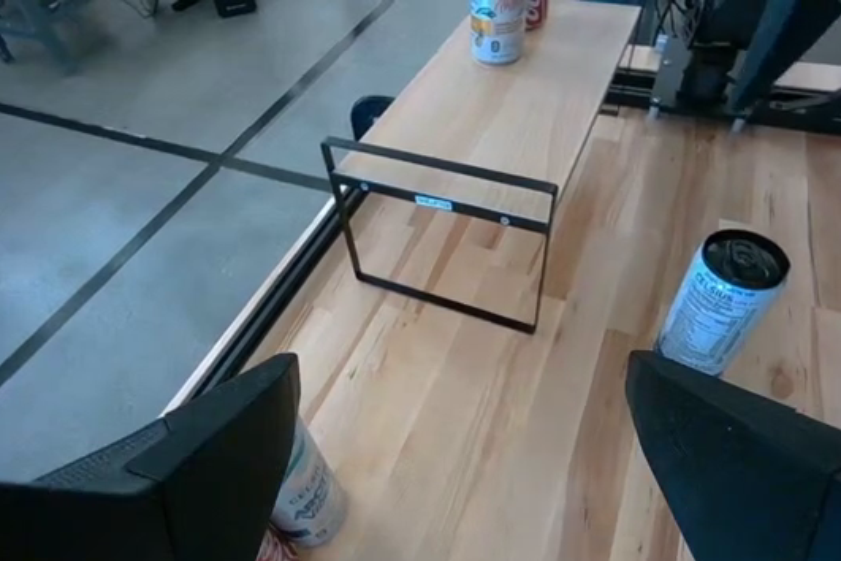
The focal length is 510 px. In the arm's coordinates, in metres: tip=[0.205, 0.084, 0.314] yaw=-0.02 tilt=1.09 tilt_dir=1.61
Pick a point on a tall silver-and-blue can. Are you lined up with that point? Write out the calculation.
Tall silver-and-blue can: pixel (719, 301)
Going straight down, the gripper lands: below the image
Error right in the image: about 0.174 m
Error up in the image: about 0.166 m
Image right, in the arm's axes = (cos(yaw), sin(yaw)) = (cos(-0.02), sin(-0.02)) = (1.000, -0.020)
Image up, in the arm's axes = (-sin(yaw), cos(yaw)) = (0.020, 1.000)
Move = error right * image right + error up * image up = 0.174 * (1.000, -0.020) + 0.166 * (0.020, 1.000) = (0.177, 0.163) m
New position = tip + move = (0.205, 0.084) + (0.177, 0.163) = (0.382, 0.247) m
Distance to move = sqrt(0.177^2 + 0.163^2) = 0.241 m
Lined up (within 0.02 m)? 0.241 >= 0.02, so no
